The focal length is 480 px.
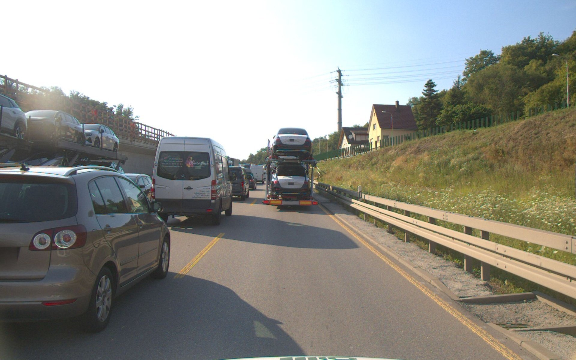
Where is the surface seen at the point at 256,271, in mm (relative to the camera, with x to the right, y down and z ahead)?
(-613, 1498, 8083)

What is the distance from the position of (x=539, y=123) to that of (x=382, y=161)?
22.5 m

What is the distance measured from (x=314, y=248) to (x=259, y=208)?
503 inches

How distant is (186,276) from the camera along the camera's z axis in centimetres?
762

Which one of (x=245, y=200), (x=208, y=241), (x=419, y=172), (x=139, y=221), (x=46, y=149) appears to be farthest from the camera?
(x=419, y=172)

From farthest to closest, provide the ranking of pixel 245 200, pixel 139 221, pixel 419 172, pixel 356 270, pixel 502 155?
pixel 419 172 → pixel 502 155 → pixel 245 200 → pixel 356 270 → pixel 139 221

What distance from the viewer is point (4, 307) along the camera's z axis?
368 cm

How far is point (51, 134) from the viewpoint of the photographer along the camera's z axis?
18.9m

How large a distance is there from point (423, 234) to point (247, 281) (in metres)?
4.20

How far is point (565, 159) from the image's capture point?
25.5 metres

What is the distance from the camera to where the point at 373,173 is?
163 ft

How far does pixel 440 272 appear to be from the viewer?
7.99 meters

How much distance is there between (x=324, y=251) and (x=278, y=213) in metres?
10.9

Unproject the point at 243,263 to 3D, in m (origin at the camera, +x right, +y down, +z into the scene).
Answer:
(-0.91, 1.51, 8.83)

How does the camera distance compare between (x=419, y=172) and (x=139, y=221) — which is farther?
(x=419, y=172)

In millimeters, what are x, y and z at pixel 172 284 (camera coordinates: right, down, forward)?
(-1725, 1464, 6926)

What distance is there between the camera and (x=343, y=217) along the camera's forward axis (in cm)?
1846

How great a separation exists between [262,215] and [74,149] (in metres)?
8.21

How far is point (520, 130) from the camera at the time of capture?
113ft

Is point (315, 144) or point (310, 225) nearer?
point (310, 225)

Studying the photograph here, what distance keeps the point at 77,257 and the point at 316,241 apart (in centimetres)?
817

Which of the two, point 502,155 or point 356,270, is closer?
point 356,270

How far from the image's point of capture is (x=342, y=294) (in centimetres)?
654
